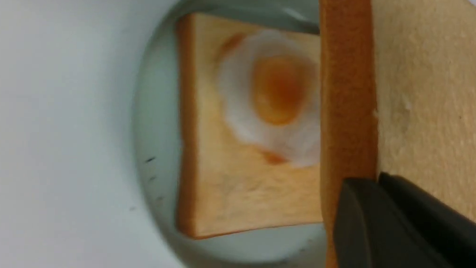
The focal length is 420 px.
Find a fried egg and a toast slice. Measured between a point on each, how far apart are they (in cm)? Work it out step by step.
Fried egg: pixel (268, 87), depth ≈ 23.6 cm
Toast slice: pixel (245, 193), depth ≈ 22.9 cm
Offset in the image plane ≈ 5.8 cm
Depth offset = 23.6 − 22.9 = 0.7 cm
Distance = √(offset in the image plane² + depth offset²) = √(5.8² + 0.7²) = 5.8 cm
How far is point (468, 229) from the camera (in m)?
0.090
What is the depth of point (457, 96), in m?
0.166
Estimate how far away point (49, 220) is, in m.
0.193
